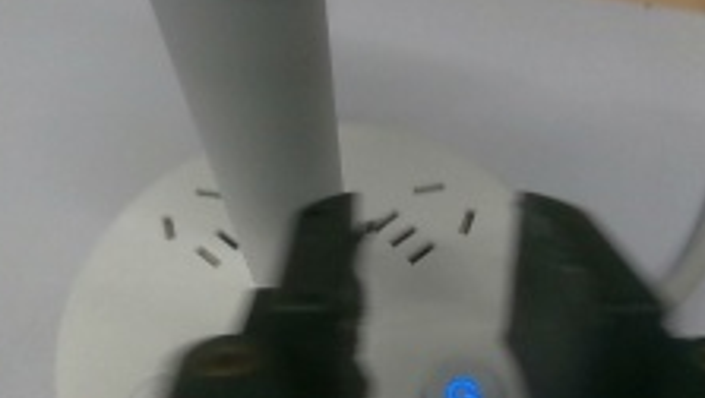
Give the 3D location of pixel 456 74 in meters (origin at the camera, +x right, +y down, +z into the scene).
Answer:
(0.037, -0.044, 0.243)

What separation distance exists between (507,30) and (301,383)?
0.208m

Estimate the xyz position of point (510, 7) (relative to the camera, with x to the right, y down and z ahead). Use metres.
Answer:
(0.061, -0.073, 0.265)

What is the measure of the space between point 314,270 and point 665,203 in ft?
0.507

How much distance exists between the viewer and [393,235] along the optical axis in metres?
0.164

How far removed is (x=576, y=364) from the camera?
0.077 meters

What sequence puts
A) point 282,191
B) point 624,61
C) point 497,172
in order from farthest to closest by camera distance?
point 624,61
point 497,172
point 282,191

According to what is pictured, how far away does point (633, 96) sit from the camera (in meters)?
0.230

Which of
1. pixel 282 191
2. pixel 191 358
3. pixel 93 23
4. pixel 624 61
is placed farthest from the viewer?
pixel 93 23

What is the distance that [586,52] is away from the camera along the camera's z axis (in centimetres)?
24.5

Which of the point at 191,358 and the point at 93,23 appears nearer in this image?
the point at 191,358

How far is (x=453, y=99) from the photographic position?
23.4cm

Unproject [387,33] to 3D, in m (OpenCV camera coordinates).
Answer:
(0.013, -0.062, 0.259)

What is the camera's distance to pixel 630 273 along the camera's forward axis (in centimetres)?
8.0

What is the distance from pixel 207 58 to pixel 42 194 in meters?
0.152

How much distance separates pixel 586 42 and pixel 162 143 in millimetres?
154

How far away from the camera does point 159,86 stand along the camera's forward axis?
0.817ft

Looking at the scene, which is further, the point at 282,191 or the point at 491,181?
the point at 491,181

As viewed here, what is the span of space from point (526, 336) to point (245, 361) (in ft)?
0.143

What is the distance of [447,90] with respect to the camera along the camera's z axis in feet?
0.780

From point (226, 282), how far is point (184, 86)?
6.9cm

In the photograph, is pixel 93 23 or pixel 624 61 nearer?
pixel 624 61

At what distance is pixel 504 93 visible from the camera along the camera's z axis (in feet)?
0.771
